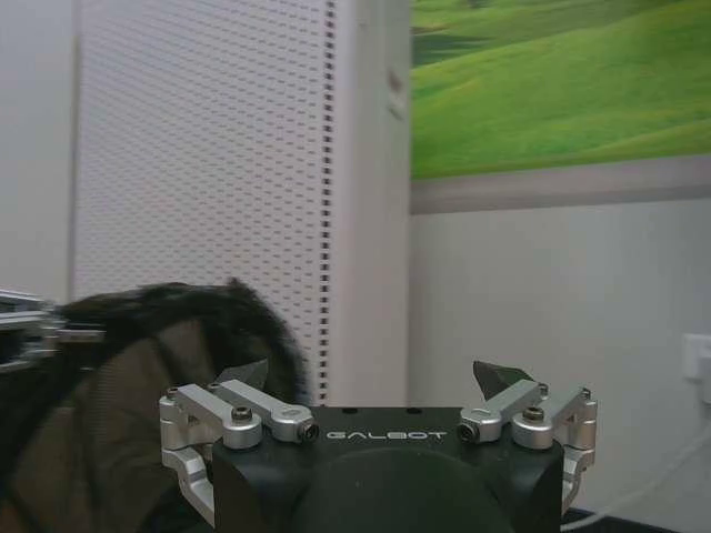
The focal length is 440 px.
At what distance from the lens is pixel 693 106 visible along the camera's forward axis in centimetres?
81.6

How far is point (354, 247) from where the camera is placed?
57.7 cm

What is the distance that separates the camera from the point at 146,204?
698mm

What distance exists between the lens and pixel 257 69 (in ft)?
1.99

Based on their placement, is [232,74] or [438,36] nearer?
[232,74]

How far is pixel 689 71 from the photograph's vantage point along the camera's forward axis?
32.28 inches

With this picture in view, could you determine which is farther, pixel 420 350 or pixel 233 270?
pixel 420 350

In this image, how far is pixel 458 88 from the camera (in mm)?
1014

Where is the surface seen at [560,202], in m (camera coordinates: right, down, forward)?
(0.445, -0.142, 0.916)

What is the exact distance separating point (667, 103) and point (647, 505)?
783 mm

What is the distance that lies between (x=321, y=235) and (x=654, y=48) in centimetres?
79.6

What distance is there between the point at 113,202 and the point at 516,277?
0.81m

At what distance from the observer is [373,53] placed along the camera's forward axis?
0.63 metres

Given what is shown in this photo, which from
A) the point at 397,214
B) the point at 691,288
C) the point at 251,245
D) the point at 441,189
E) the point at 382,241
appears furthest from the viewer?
the point at 441,189

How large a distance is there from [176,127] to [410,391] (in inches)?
30.28

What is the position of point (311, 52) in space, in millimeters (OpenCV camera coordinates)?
(-50, -286, 570)

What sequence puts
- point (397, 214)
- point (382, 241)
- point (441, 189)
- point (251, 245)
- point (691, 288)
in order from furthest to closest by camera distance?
point (441, 189)
point (691, 288)
point (397, 214)
point (382, 241)
point (251, 245)

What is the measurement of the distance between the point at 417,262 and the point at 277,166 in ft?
1.77

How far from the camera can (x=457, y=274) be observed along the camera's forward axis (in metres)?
1.01

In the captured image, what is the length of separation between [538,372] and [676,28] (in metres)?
0.72

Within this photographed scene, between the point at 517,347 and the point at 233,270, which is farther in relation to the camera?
the point at 517,347

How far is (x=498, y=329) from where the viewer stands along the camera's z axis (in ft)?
3.18

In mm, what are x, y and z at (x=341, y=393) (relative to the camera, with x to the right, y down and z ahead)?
(-11, 161, 564)
